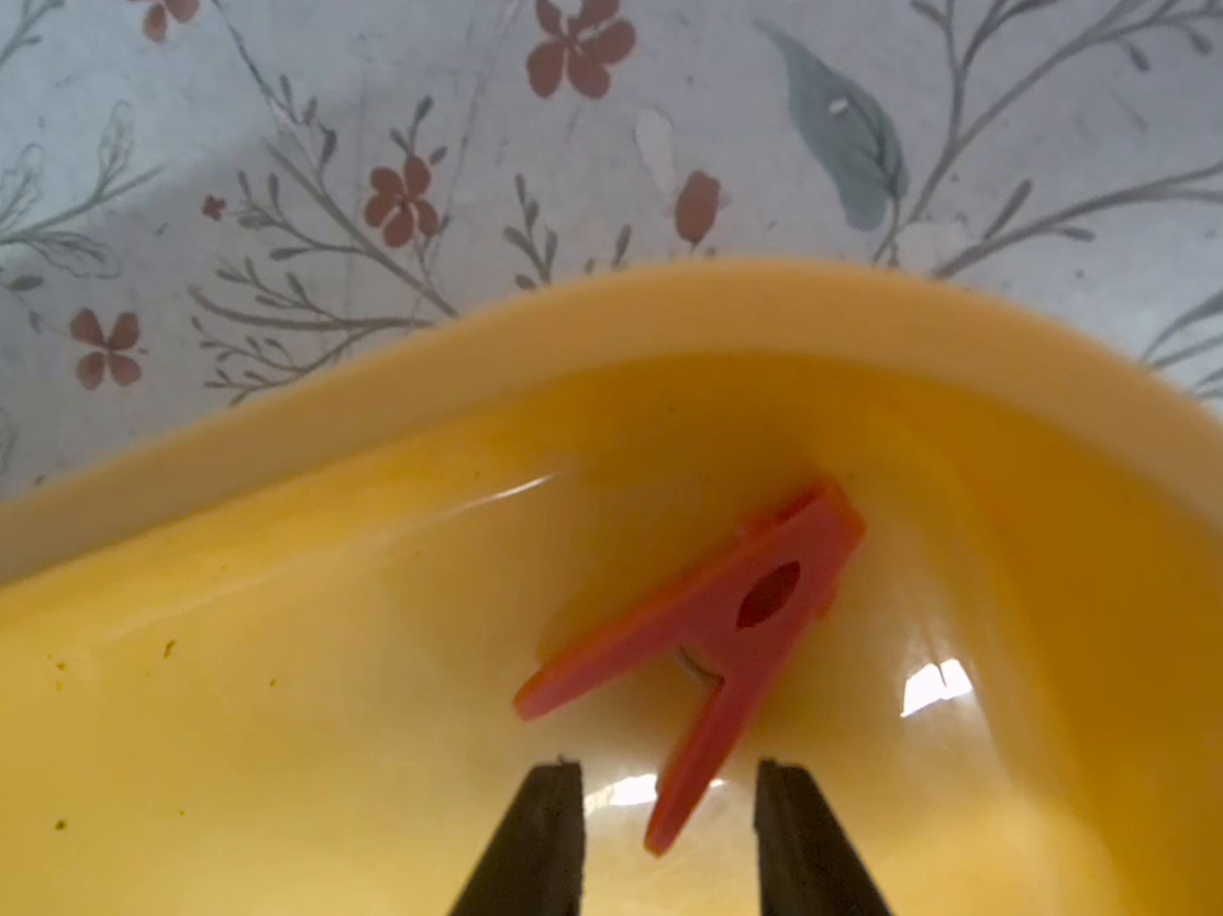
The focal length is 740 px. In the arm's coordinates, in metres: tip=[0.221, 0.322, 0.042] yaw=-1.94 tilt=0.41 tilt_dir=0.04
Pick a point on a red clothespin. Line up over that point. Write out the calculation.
Red clothespin: pixel (736, 610)
Where the gripper would land: (691, 731)
Offset right in the image ≈ 0.007 m
Offset up in the image ≈ 0.019 m
Image right, in the arm's axes = (cos(yaw), sin(yaw)) = (cos(-1.94), sin(-1.94)) = (-0.361, -0.933)
Image up, in the arm's axes = (-sin(yaw), cos(yaw)) = (0.933, -0.361)
Move = offset right · image right + offset up · image up = 0.007 · (-0.361, -0.933) + 0.019 · (0.933, -0.361) = (0.015, -0.013) m
Goal = tip + move = (0.221, 0.322) + (0.015, -0.013) = (0.236, 0.309) m
Distance to move = √(0.015² + (-0.013)²) = 0.01985 m
Lined up before the move (within 0.02 m)? 0.01985 < 0.02, so yes
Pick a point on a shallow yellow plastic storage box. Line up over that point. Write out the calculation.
Shallow yellow plastic storage box: pixel (77, 788)
Where the gripper would land: (691, 731)
Offset right in the image ≈ -0.111 m
Offset up in the image ≈ -0.019 m
Image right, in the arm's axes = (cos(yaw), sin(yaw)) = (cos(-1.94), sin(-1.94)) = (-0.361, -0.933)
Image up, in the arm's axes = (-sin(yaw), cos(yaw)) = (0.933, -0.361)
Move = offset right · image right + offset up · image up = -0.111 · (-0.361, -0.933) + (-0.019) · (0.933, -0.361) = (0.022, 0.110) m
Goal = tip + move = (0.221, 0.322) + (0.022, 0.110) = (0.243, 0.432) m
Distance to move = √(0.022² + 0.110²) = 0.112 m
Lined up before the move (within 0.02 m)? 0.112 ≥ 0.02, so no
